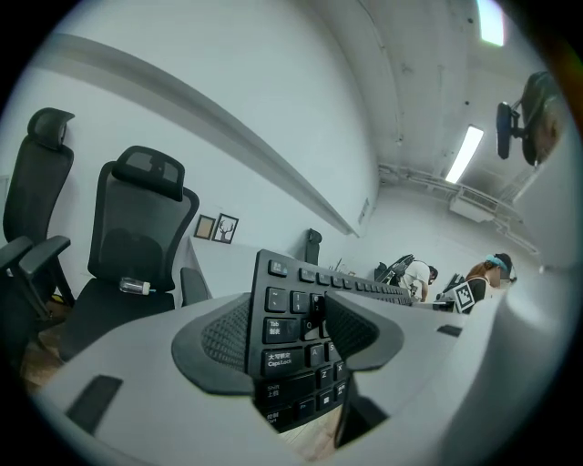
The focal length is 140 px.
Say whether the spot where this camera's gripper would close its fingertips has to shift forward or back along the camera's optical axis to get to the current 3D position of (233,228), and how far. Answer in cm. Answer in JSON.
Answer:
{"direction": "forward", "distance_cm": 68.8}

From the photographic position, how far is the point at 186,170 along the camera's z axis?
0.506 meters

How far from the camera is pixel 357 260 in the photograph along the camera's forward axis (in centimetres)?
289.1

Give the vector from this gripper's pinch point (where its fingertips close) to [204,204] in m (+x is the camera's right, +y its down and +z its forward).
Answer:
(-0.440, -0.187, 0.511)

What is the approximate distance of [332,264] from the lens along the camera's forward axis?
7.867 feet

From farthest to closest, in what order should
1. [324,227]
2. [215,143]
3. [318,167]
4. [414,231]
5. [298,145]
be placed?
[414,231], [324,227], [318,167], [298,145], [215,143]

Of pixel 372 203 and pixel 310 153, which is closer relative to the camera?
pixel 310 153

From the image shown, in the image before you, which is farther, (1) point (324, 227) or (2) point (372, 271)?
(2) point (372, 271)

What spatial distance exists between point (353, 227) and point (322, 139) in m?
1.676

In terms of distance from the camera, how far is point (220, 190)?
26.11 inches

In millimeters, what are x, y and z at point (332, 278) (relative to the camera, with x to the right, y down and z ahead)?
(36, 40, 111)

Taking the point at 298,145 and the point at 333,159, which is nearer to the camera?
the point at 298,145

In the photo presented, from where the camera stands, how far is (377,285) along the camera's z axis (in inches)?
5.64

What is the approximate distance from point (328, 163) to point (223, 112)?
0.942 metres

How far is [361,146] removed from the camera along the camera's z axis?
5.272 feet

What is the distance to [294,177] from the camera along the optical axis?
104.2 cm

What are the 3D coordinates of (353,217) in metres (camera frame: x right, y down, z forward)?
(1.007, -0.221, 2.083)

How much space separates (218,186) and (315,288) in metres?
0.724

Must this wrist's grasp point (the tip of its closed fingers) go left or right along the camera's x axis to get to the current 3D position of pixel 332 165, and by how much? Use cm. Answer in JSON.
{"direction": "right", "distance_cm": 38.6}

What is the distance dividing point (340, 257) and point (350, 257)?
22.95 inches

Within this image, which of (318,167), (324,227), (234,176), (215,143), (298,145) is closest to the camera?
(215,143)

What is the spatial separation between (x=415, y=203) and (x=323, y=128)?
120.59 inches

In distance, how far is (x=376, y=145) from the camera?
7.111ft

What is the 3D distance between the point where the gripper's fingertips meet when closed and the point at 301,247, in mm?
1354

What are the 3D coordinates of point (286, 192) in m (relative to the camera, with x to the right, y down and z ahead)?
(-0.033, -0.296, 1.040)

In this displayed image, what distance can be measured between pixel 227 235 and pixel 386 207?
3.472m

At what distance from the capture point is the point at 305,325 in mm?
89
